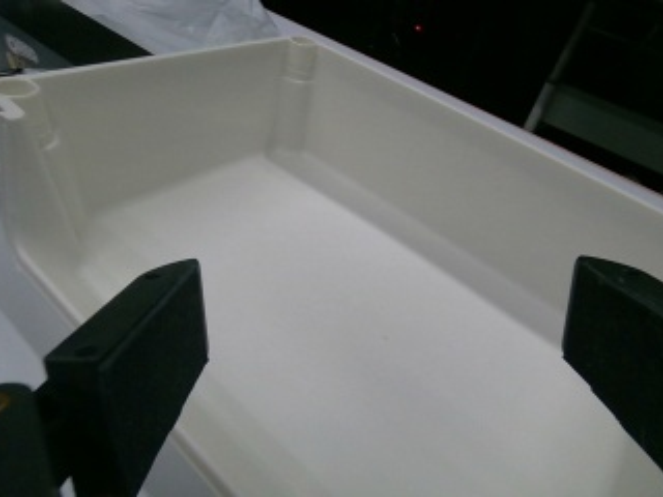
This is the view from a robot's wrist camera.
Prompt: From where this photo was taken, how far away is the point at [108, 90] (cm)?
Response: approximately 22.4 cm

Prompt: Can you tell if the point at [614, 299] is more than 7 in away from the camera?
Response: no

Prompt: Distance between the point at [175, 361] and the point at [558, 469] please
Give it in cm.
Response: approximately 18.1 cm

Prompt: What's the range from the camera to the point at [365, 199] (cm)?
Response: approximately 31.1 cm

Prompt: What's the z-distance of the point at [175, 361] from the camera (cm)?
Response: approximately 8.2 cm

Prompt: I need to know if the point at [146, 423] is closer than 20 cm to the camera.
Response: yes

